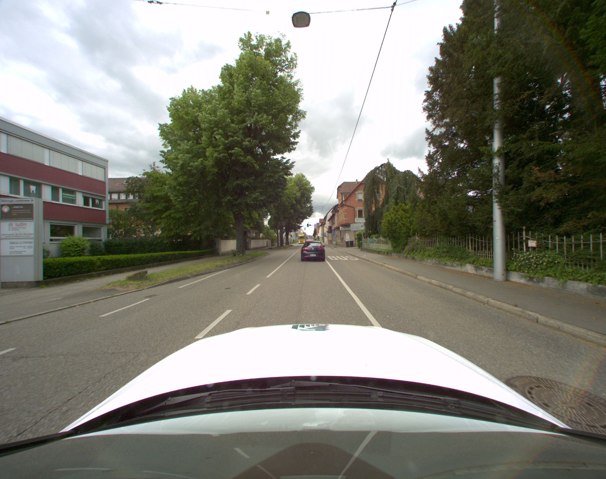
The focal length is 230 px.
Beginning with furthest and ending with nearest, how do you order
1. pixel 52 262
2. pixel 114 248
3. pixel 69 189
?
pixel 114 248 > pixel 69 189 > pixel 52 262

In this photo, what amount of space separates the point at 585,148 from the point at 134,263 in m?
17.8

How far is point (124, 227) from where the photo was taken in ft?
91.0

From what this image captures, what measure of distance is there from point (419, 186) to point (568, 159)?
6.55m

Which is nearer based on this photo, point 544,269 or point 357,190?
point 544,269

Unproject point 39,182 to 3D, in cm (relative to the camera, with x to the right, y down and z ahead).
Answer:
(-2166, -448, 1836)

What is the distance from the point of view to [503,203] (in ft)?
22.3

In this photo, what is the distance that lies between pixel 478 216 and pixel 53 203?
1187 inches

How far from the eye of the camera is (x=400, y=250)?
1570cm

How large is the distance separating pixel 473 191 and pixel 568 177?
2656 mm

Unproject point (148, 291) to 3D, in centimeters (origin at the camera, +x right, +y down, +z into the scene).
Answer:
(-563, 186, 804)

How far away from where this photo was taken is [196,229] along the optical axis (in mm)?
20707

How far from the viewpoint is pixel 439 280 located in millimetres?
7567

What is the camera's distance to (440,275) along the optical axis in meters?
8.29

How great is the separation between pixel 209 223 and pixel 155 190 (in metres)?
5.19

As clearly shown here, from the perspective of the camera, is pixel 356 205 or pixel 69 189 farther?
pixel 356 205

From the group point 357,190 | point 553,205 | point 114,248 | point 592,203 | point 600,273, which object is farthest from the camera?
point 357,190

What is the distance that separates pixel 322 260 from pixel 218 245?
13.3 meters

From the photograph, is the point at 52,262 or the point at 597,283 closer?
the point at 597,283

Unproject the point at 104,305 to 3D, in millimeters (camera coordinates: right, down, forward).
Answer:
(-5717, 1870, 6405)

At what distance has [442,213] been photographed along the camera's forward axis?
32.8 feet

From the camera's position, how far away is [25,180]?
57.2ft

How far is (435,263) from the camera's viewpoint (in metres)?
11.2
